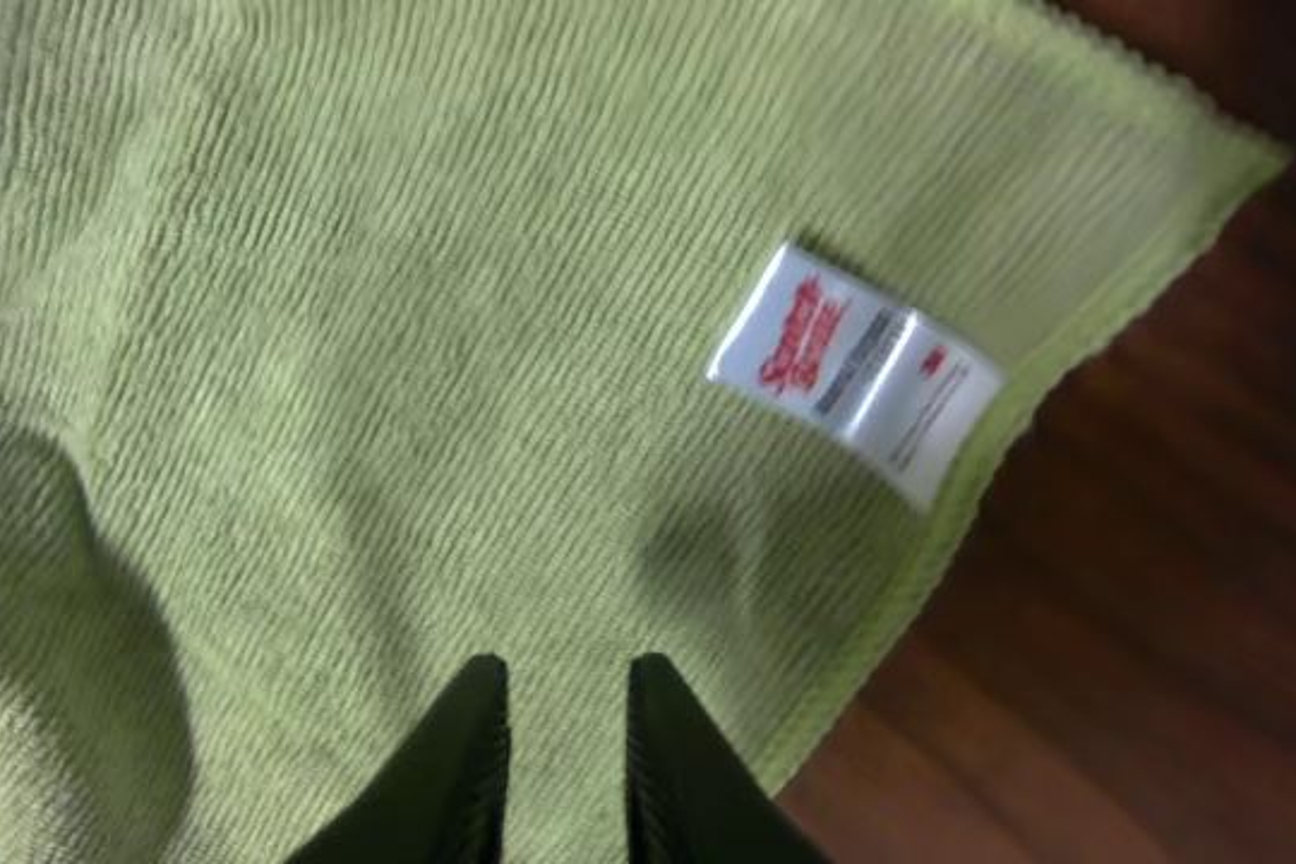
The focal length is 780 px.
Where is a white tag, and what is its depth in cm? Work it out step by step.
Pixel: (836, 356)
Opposite edges: (748, 304), (964, 438)
Apparent size = √((964 - 748)² + (438 - 304)²) = 254 px
Actual size ≈ 3.8 cm
Distance from the camera = focal length · actual size / apparent size = 780 · 3.8 / 254 = 11.7 cm
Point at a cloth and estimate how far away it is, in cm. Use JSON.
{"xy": [279, 267], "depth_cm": 13.2}
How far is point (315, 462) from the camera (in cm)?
13.5
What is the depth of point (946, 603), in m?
0.12
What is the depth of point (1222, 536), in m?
0.11
